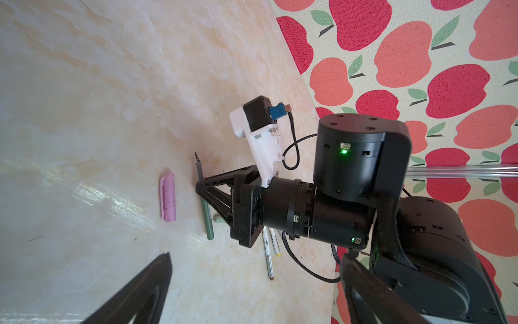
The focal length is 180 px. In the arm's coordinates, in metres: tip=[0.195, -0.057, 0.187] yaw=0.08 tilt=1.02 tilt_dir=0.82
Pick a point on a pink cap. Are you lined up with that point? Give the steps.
Pink cap: pixel (168, 196)
Going straight down, the gripper lands at: (130, 222)
Error right in the image ≈ 0.035 m
Error up in the image ≈ 0.026 m
Image right, in the arm's axes = (cos(yaw), sin(yaw)) = (cos(0.08), sin(0.08)) = (0.997, 0.080)
Image up, in the arm's axes = (-sin(yaw), cos(yaw)) = (-0.080, 0.997)
Move = error right × image right + error up × image up = 0.035 × (0.997, 0.080) + 0.026 × (-0.080, 0.997) = (0.033, 0.029) m
Target = tip + move = (0.195, -0.057) + (0.033, 0.029) = (0.228, -0.028) m
Distance to move = √(0.033² + 0.029²) = 0.044 m
Lined up (within 0.02 m)? 0.044 ≥ 0.02, so no
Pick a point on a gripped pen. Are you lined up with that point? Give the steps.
Gripped pen: pixel (206, 216)
Going straight down, the gripper lands at: (130, 222)
Error right in the image ≈ 0.101 m
Error up in the image ≈ -0.004 m
Image right, in the arm's axes = (cos(yaw), sin(yaw)) = (cos(0.08), sin(0.08)) = (0.997, 0.080)
Image up, in the arm's axes = (-sin(yaw), cos(yaw)) = (-0.080, 0.997)
Move = error right × image right + error up × image up = 0.101 × (0.997, 0.080) + (-0.004) × (-0.080, 0.997) = (0.101, 0.004) m
Target = tip + move = (0.195, -0.057) + (0.101, 0.004) = (0.296, -0.053) m
Distance to move = √(0.101² + 0.004²) = 0.101 m
Lined up (within 0.02 m)? 0.101 ≥ 0.02, so no
